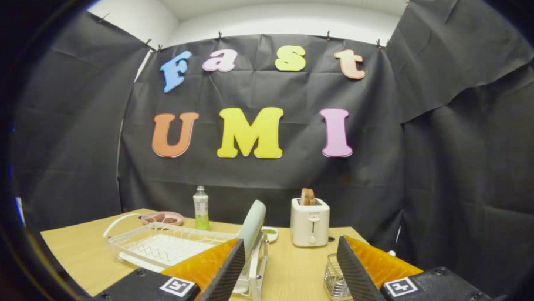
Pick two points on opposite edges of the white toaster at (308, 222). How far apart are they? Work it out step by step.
Actual size ≈ 12.3 cm
Endpoints: (290, 222), (328, 222)
Size in pixels = 328 − 290 = 38 px
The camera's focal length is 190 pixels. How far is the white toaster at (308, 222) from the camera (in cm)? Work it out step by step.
Distance = focal length × actual size / size in pixels = 190 × 12.3 / 38 = 61.5 cm
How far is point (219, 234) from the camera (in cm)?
49.3
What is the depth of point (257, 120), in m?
0.921
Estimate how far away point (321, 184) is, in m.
0.926
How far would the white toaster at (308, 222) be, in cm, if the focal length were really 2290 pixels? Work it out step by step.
Distance = focal length × actual size / size in pixels = 2290 × 12.3 / 38 = 741.2 cm
